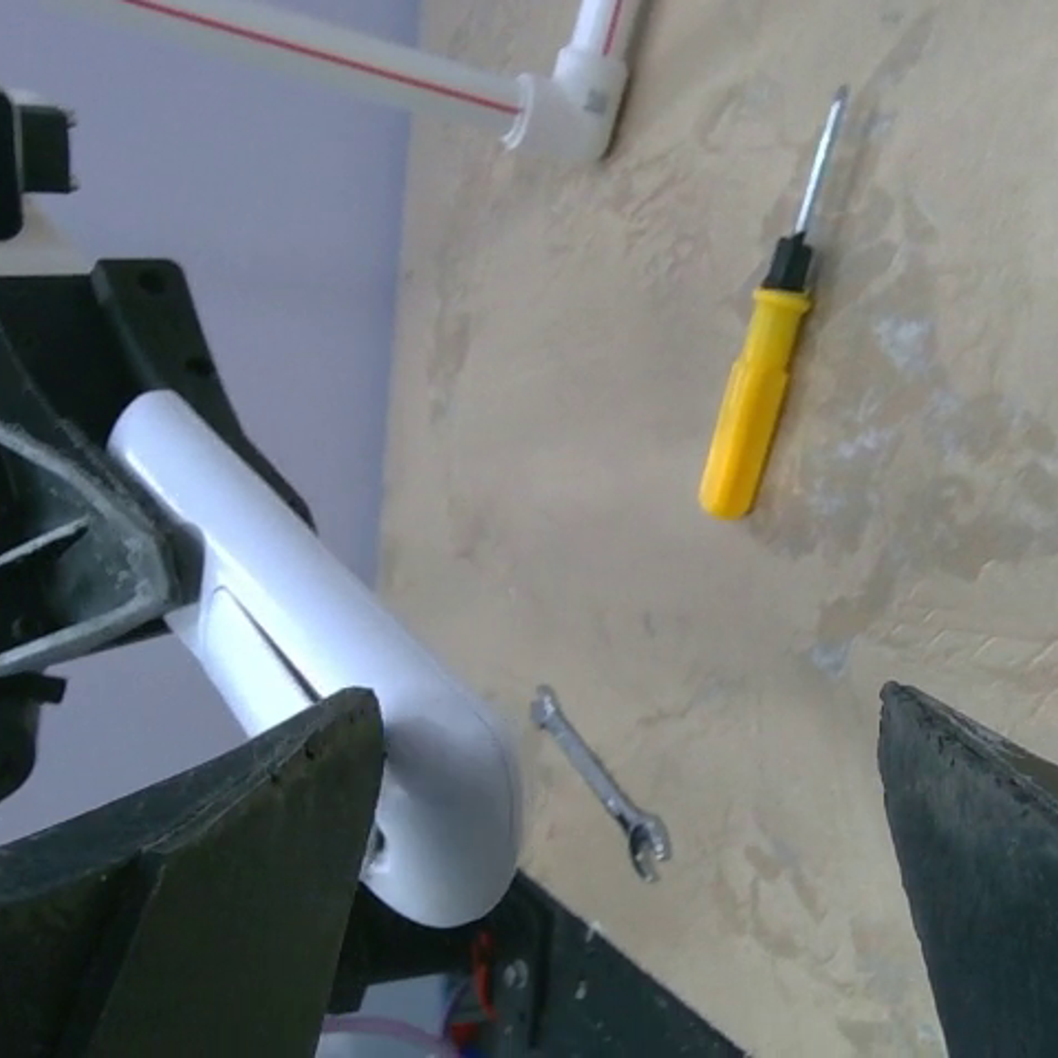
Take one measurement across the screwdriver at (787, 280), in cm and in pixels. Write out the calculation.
Physical size ~ 14.6 cm
Edges: (722, 518), (839, 91)
Apparent size = sqrt((839 - 722)**2 + (518 - 91)**2) = 443 px
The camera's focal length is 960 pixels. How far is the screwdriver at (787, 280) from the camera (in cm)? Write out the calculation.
Depth = focal length * physical size / apparent size = 960 * 14.6 / 443 = 31.6 cm
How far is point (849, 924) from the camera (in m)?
0.291
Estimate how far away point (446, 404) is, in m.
0.653
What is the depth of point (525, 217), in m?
0.550
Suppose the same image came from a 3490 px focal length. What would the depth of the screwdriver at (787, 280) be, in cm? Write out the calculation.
Depth = focal length * physical size / apparent size = 3490 * 14.6 / 443 = 115.0 cm
